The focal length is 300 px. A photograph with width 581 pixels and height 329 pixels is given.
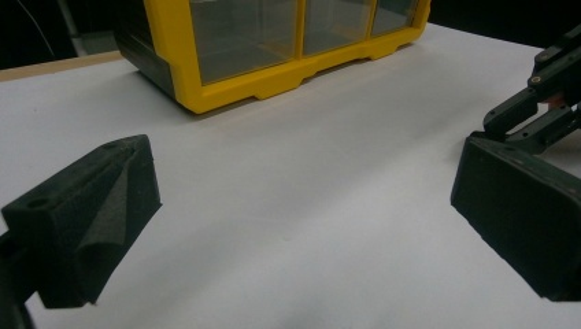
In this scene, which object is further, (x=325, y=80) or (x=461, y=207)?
(x=325, y=80)

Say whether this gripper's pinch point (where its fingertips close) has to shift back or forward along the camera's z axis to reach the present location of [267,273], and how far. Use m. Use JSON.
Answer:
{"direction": "forward", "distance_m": 0.044}

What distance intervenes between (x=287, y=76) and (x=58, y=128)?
0.206 metres

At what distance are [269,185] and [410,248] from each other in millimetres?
96

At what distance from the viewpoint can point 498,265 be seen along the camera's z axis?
16.2cm

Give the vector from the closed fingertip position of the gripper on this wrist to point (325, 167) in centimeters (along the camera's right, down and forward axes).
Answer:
(2.1, 0.7, 11.4)

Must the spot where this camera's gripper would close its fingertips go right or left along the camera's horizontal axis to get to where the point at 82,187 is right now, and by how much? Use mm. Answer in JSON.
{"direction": "left", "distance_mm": 47}

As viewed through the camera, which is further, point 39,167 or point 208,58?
point 208,58

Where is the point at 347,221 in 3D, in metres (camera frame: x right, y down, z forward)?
(0.034, 0.034, 0.182)

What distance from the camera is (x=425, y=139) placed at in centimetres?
25.8

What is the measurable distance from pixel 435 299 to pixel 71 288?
0.150 metres

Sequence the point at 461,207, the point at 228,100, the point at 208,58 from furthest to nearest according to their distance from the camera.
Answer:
the point at 228,100, the point at 208,58, the point at 461,207

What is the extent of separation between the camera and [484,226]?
75 millimetres

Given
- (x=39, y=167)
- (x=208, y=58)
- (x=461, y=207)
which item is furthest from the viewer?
(x=208, y=58)

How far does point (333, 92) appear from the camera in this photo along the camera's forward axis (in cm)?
32.1

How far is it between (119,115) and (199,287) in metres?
0.191

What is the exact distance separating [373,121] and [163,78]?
19.1 centimetres

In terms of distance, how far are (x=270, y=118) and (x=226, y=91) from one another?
45 mm

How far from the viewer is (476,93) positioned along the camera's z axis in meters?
0.336

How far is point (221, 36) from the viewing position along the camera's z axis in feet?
0.801

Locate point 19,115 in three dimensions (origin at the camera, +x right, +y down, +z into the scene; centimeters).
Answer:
(-23.4, -4.2, 25.5)

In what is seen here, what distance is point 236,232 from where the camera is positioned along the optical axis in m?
0.172

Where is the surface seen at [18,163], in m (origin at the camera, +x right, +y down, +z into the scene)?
(-0.191, -0.001, 0.207)

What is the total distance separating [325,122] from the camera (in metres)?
0.271

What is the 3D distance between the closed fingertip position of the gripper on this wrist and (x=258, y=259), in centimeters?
7.8

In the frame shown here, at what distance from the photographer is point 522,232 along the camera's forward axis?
65mm

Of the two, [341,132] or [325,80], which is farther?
[325,80]
